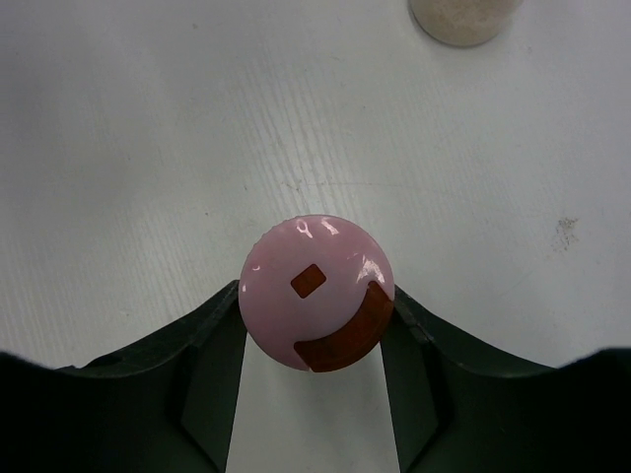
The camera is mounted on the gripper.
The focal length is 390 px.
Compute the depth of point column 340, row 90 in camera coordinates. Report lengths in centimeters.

22.7 cm

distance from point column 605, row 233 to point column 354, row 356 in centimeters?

20.0 cm

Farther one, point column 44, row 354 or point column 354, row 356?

Point column 44, row 354

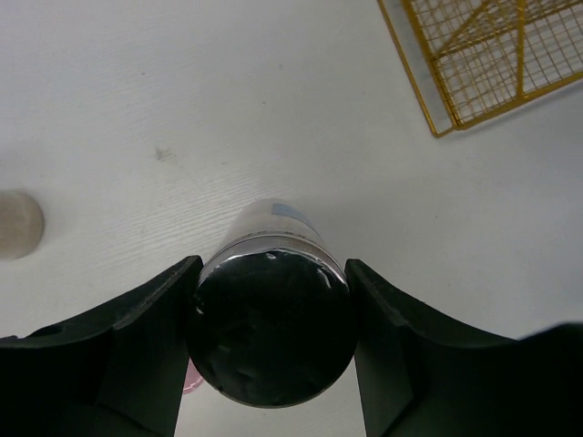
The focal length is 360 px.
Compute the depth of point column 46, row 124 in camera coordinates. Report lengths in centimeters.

32.5 cm

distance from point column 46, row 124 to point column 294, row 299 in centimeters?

33.3 cm

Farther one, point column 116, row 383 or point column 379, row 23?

Point column 379, row 23

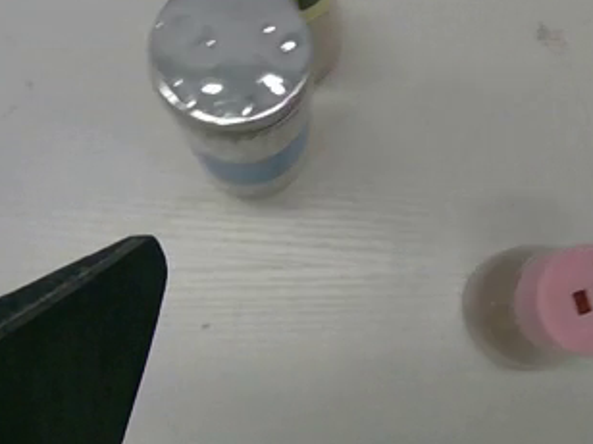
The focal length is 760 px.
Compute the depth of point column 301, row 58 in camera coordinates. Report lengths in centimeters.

26.5 cm

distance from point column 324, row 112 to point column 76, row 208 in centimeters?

13.8 cm

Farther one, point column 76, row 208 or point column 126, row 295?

Point column 76, row 208

